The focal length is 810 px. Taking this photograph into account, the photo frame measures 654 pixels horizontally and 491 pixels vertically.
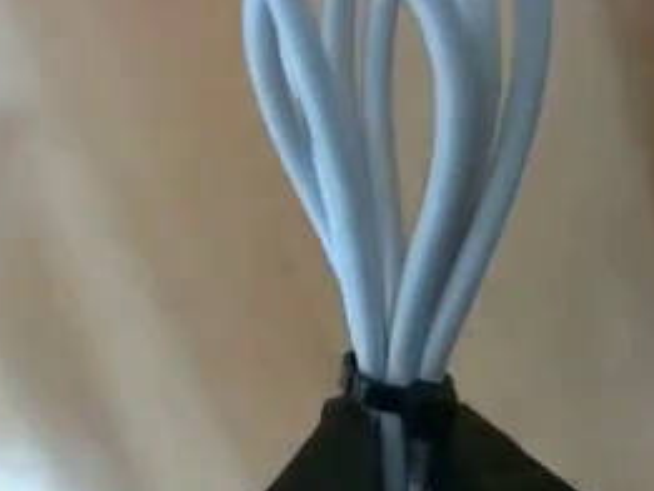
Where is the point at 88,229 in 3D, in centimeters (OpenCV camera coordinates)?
(-4.4, -0.3, 15.1)

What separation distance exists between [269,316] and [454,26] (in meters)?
0.07

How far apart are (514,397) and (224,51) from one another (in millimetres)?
76

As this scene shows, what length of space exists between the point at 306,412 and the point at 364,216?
0.07 metres

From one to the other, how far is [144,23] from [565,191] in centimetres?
7.3

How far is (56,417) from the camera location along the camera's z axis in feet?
0.55

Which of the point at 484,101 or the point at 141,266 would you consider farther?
the point at 141,266

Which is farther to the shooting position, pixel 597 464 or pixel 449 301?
pixel 597 464

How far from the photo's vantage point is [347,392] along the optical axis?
0.10 metres

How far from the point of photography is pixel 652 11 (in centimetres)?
11.7

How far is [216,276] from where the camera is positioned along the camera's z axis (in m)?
0.15

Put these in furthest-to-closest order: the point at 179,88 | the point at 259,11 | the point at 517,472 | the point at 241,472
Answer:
the point at 241,472 > the point at 179,88 > the point at 259,11 > the point at 517,472

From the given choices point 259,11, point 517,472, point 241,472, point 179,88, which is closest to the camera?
point 517,472

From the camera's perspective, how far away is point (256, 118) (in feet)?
0.45

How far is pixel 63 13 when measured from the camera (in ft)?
0.45

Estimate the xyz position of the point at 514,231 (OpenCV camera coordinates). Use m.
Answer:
(0.030, -0.002, 0.131)

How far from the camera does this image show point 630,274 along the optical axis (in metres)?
0.13

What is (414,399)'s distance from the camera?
95 mm

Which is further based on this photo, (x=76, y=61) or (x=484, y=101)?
(x=76, y=61)

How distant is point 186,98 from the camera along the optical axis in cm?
13.8

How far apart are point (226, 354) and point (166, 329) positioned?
1.3cm

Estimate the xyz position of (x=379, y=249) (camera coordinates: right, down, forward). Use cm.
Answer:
(0.6, 0.1, 9.8)
